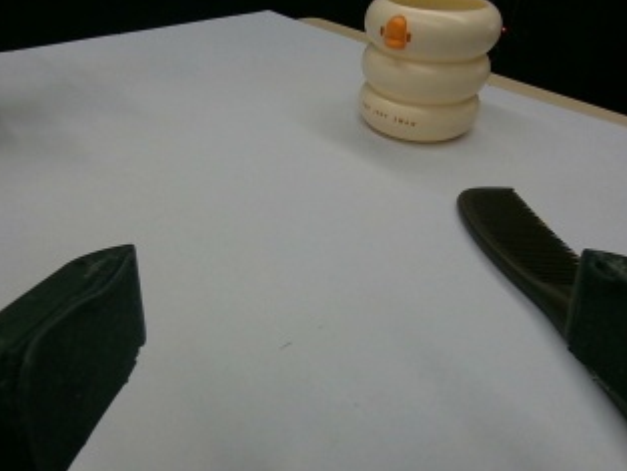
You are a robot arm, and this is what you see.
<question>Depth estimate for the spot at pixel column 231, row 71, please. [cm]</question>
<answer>47.7 centimetres</answer>
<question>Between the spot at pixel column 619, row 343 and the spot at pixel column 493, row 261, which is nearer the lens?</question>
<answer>The spot at pixel column 619, row 343</answer>
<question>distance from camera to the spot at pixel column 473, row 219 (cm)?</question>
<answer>26.8 centimetres</answer>
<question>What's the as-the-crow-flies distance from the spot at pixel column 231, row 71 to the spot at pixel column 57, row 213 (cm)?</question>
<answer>27.2 centimetres</answer>
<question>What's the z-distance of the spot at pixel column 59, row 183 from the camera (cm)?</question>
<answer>30.1 centimetres</answer>
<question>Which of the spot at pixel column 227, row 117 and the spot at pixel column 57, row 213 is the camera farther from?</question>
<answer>The spot at pixel column 227, row 117</answer>
